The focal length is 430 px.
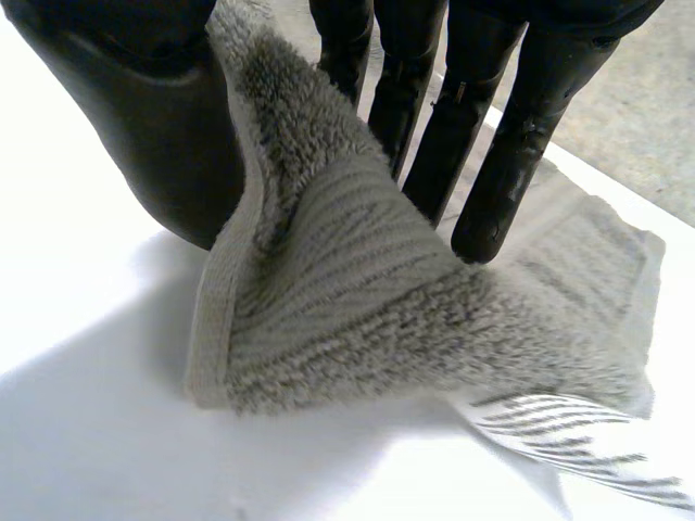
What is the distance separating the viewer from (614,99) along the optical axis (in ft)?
1.81

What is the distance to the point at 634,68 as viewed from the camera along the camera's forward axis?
531 millimetres

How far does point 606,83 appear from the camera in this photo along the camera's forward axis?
1.804 ft

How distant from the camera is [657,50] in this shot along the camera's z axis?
1.689 feet

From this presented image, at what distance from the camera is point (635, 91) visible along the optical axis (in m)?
0.54
